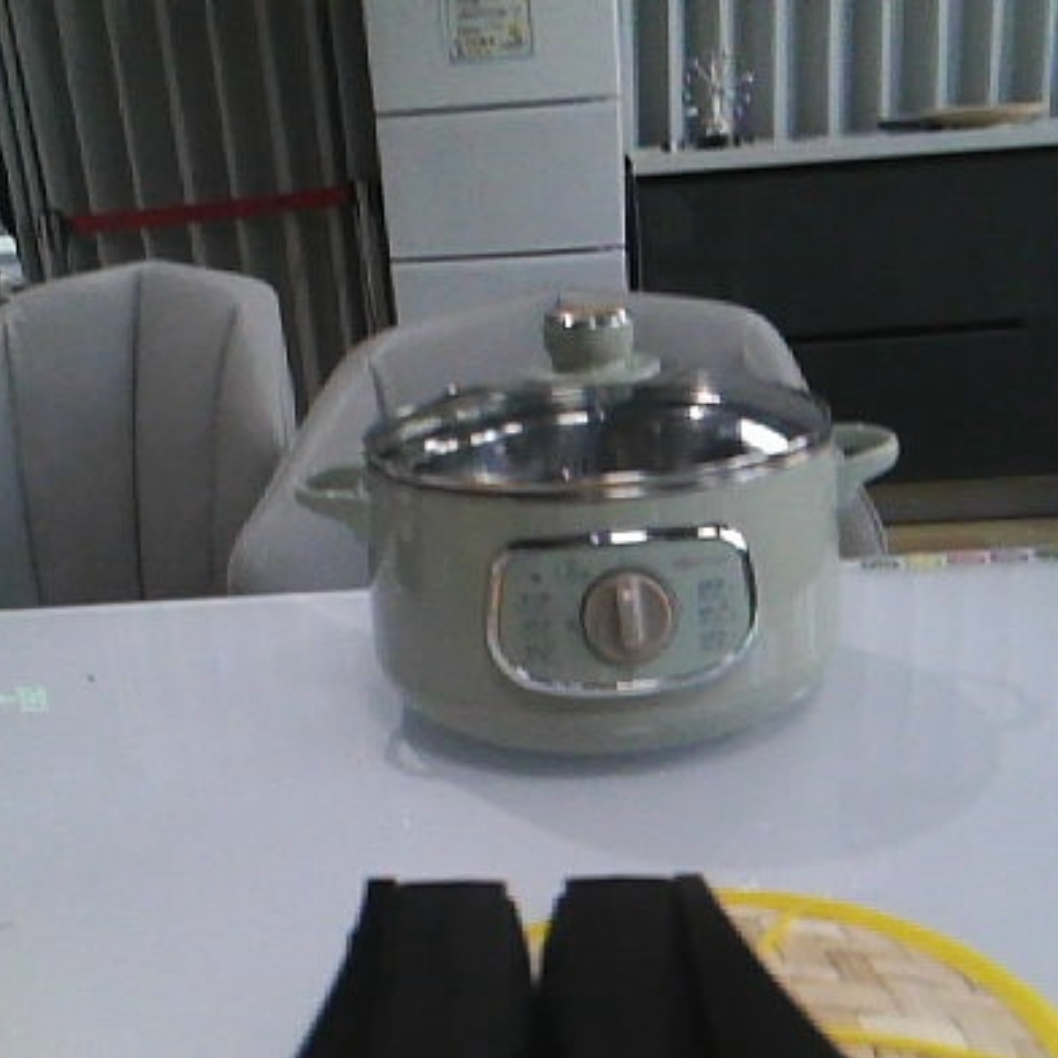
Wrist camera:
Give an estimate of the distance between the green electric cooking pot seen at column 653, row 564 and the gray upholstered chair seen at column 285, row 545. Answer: 471 millimeters.
